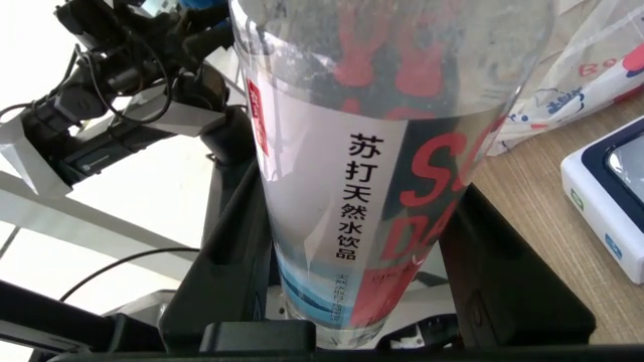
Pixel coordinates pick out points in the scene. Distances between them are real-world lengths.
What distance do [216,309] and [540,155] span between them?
1.213 feet

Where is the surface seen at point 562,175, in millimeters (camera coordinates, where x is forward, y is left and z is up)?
(272, -203, 4)

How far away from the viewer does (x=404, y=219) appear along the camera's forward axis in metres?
0.075

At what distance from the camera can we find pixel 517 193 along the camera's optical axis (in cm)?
33.2

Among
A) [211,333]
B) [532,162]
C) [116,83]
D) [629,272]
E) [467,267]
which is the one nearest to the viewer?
[211,333]

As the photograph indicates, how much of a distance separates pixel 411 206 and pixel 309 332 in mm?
33

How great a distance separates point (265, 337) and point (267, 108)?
1.71 inches

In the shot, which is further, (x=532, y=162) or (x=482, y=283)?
(x=532, y=162)

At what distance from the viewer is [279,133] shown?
6.5 cm

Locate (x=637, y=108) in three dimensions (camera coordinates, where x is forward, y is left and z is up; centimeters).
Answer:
(30.3, -29.5, 6.7)

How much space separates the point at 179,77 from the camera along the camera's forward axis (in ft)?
1.413

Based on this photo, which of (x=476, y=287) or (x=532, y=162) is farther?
(x=532, y=162)

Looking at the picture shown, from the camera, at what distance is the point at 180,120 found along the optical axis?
450mm

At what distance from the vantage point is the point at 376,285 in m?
0.096

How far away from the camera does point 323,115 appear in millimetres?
56

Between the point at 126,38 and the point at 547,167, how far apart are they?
0.489 metres

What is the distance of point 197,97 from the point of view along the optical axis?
0.458 metres

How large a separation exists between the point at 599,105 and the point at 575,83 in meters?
0.103

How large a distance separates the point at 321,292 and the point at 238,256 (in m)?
0.032

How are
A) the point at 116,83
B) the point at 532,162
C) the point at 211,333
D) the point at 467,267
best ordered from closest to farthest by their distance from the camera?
the point at 211,333
the point at 467,267
the point at 532,162
the point at 116,83

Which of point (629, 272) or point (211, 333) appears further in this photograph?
point (629, 272)

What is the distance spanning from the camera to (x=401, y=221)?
2.96 inches

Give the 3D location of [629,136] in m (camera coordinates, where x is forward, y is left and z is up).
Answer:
(0.235, -0.223, 0.032)
